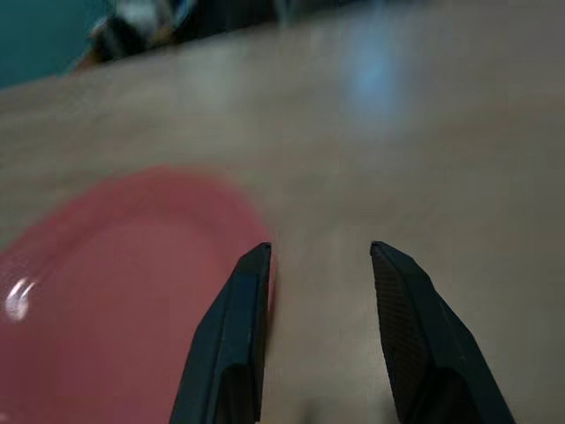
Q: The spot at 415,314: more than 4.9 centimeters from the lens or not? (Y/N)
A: Y.
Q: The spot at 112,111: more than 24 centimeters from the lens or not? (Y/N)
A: Y.
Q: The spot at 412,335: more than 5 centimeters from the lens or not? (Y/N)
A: Y.
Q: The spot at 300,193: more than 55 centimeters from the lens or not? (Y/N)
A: N.
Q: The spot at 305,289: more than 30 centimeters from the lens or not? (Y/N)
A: N.
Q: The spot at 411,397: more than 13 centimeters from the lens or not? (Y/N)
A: N.
